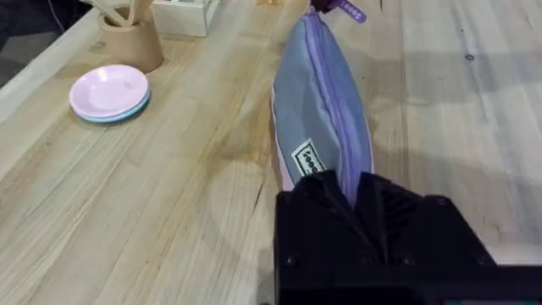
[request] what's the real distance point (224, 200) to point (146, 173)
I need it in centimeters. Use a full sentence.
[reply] From point (224, 200) to point (146, 173) it is 8.0 cm.
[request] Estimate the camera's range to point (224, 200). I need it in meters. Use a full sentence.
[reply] Seen from the camera, point (224, 200) lies at a depth of 0.275 m.
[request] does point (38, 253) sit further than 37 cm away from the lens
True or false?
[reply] False
